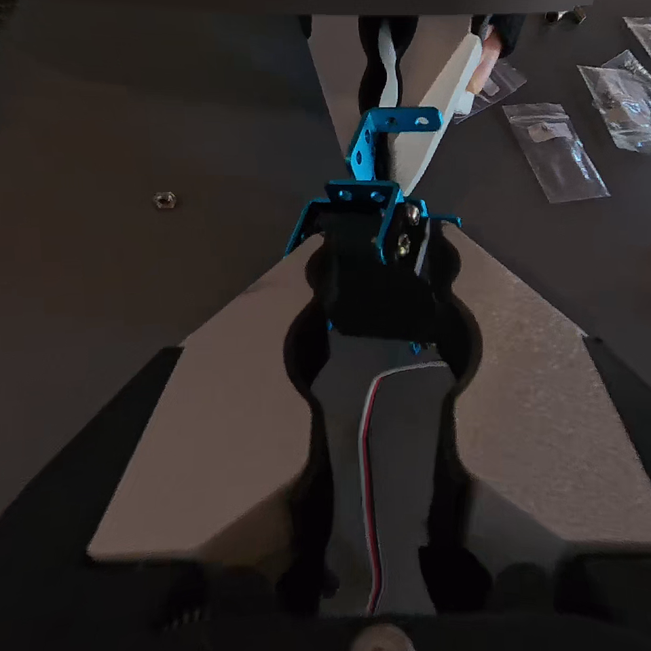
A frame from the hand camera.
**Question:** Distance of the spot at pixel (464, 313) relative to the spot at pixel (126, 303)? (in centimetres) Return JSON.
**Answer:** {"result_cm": 12.0}

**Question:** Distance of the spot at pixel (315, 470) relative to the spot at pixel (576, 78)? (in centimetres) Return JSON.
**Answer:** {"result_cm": 31.9}

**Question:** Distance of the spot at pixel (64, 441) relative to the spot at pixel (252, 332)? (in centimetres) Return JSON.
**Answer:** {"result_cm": 8.9}

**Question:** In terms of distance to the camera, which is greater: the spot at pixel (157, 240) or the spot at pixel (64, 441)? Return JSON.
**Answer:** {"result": "spot at pixel (157, 240)"}

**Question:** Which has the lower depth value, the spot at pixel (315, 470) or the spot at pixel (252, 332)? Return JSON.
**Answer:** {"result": "spot at pixel (315, 470)"}

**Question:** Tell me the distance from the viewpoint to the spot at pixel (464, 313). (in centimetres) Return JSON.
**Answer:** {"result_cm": 9.9}

